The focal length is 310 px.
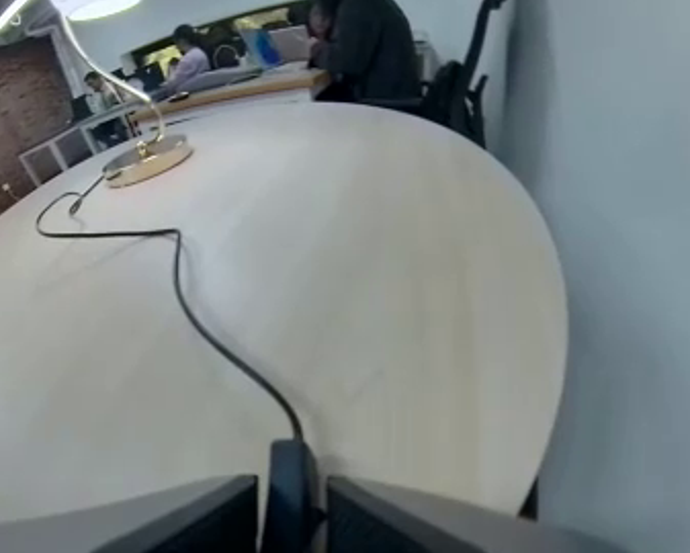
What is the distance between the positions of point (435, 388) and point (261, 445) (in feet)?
0.275

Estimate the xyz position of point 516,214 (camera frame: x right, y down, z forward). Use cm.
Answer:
(14.6, -5.6, 25.9)

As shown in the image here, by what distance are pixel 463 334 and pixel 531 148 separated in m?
1.129

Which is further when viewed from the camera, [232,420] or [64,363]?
[64,363]

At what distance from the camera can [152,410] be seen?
0.423 feet

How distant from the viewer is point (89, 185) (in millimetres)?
457

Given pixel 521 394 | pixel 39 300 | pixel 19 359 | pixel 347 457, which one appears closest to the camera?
pixel 347 457

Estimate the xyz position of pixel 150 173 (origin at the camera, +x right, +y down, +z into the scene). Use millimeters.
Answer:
(-279, -165, 404)

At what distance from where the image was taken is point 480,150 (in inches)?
14.82

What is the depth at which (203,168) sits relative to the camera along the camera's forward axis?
400 millimetres

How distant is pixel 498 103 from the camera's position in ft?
4.558

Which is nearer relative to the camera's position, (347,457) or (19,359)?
(347,457)

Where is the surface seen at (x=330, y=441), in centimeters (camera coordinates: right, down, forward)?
(-0.4, 6.9, 11.9)

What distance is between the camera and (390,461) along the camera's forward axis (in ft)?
0.366

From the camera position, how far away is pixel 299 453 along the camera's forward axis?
100mm

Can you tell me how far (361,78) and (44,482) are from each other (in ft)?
4.423

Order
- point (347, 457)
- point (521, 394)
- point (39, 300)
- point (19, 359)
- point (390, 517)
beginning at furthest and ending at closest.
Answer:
point (39, 300)
point (19, 359)
point (521, 394)
point (347, 457)
point (390, 517)

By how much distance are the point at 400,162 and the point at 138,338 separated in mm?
310

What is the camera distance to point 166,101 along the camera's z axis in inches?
43.83

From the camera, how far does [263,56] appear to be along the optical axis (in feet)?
4.423

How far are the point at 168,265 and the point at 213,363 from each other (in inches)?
4.71

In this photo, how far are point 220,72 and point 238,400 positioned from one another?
149.0 centimetres

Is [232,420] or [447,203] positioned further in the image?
[447,203]
